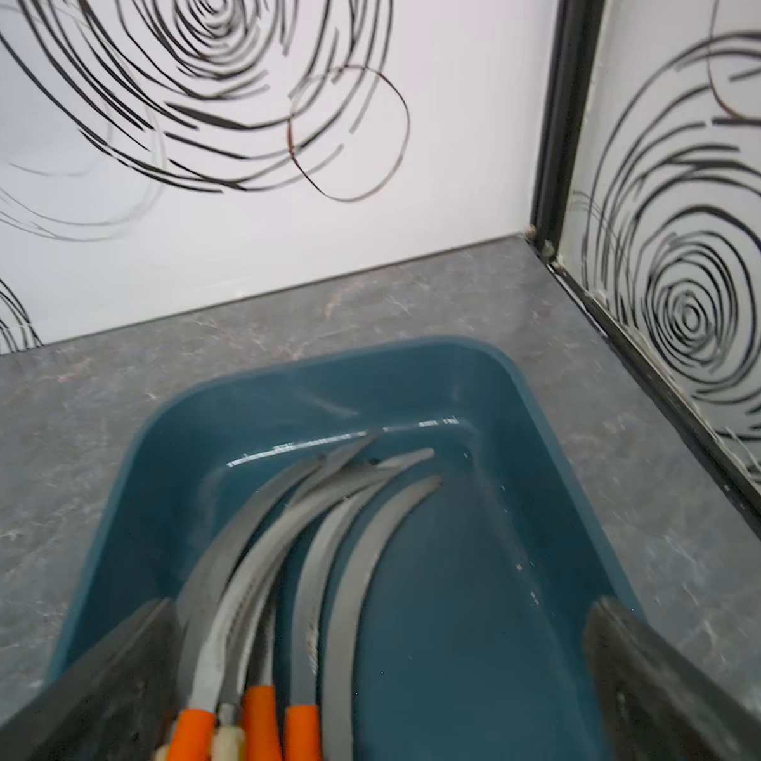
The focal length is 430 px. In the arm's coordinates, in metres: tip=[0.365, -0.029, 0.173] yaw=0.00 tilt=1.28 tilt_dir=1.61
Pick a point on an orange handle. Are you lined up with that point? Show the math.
Orange handle: at (302, 717)
Where the gripper would land if it went straight down: (429, 748)
Gap right in the image ≈ -0.060 m
Gap up in the image ≈ 0.009 m
Image right, in the arm's axes = (cos(yaw), sin(yaw)) = (cos(0.00), sin(0.00)) = (1.000, 0.000)
Image up, in the arm's axes = (-sin(yaw), cos(yaw)) = (0.000, 1.000)
Move = gap right × image right + gap up × image up = -0.060 × (1.000, 0.000) + 0.009 × (0.000, 1.000) = (-0.060, 0.009) m
Target = tip + move = (0.365, -0.029) + (-0.060, 0.009) = (0.305, -0.020) m
Length of the move = √((-0.060)² + 0.009²) = 0.061 m
Lined up (within 0.02 m)? 0.061 ≥ 0.02, so no
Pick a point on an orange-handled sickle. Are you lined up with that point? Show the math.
Orange-handled sickle: at (196, 722)
Where the gripper would land if it went straight down: (429, 748)
Gap right in the image ≈ -0.097 m
Gap up in the image ≈ 0.003 m
Image right, in the arm's axes = (cos(yaw), sin(yaw)) = (cos(0.00), sin(0.00)) = (1.000, 0.000)
Image up, in the arm's axes = (-sin(yaw), cos(yaw)) = (0.000, 1.000)
Move = gap right × image right + gap up × image up = -0.097 × (1.000, 0.000) + 0.003 × (0.000, 1.000) = (-0.097, 0.003) m
Target = tip + move = (0.365, -0.029) + (-0.097, 0.003) = (0.268, -0.026) m
Length of the move = √((-0.097)² + 0.003²) = 0.097 m
Lined up (within 0.02 m)? 0.097 ≥ 0.02, so no
